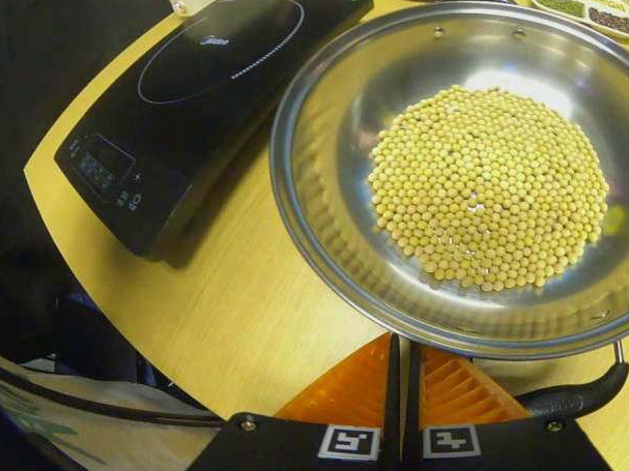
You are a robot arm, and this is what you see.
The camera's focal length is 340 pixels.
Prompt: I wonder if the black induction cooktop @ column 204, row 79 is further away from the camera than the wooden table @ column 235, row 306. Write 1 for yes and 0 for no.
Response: 1

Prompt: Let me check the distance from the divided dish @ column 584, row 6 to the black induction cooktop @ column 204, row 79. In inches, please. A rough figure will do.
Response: About 20 inches.

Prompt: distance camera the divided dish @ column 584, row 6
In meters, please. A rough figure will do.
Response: The divided dish @ column 584, row 6 sits about 0.23 meters away.

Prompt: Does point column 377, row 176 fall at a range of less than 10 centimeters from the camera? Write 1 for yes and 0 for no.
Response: 0

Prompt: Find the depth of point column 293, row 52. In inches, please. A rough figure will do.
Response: I'd say 10 inches.

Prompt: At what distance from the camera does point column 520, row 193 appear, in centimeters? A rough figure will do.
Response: Depth: 17 centimeters.

